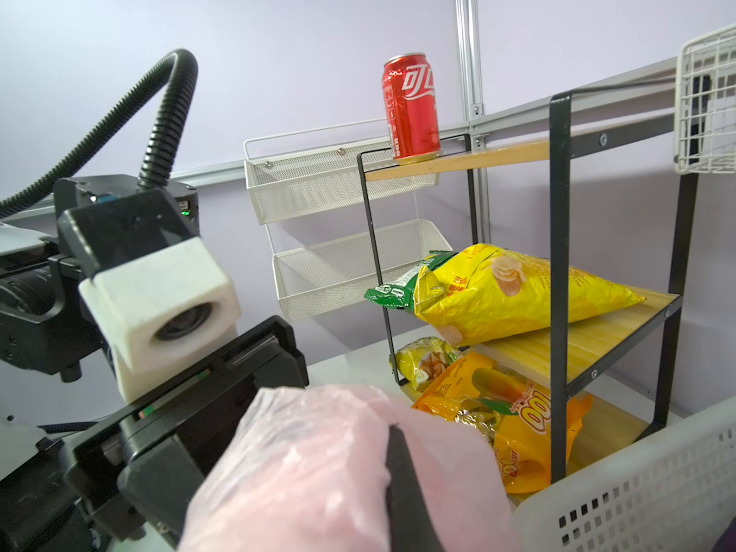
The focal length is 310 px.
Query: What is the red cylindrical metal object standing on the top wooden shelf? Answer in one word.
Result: Can
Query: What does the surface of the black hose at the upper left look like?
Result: It is ribbed, with ridges running around it along its length.
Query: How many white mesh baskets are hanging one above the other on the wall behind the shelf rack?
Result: Two baskets
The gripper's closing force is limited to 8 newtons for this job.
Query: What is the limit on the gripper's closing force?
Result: The gripper's closing force is limited to 8 newtons.
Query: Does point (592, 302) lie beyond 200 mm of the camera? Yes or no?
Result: yes
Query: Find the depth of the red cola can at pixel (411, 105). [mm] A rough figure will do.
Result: about 373 mm
